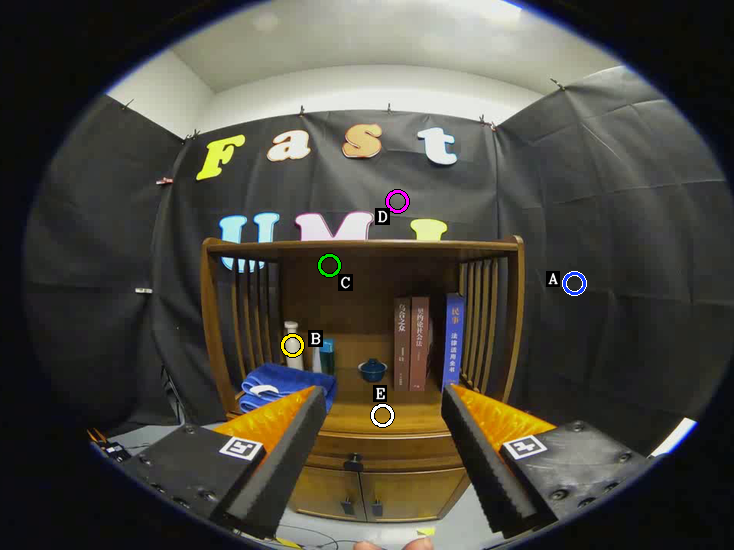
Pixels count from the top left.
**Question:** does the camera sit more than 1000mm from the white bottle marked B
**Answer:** nope

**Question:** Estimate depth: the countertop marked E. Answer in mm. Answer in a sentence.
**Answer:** I'd estimate 425mm.

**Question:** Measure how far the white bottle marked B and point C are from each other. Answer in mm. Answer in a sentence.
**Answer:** I get 277mm.

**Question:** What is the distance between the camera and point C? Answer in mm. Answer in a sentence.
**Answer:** Point C sits about 714mm away.

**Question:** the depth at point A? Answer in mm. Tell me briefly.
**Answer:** About 661mm.

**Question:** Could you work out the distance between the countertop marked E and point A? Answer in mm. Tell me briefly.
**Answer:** Best guess: 798mm.

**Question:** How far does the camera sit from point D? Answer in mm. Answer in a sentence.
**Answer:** It's 1060mm away.

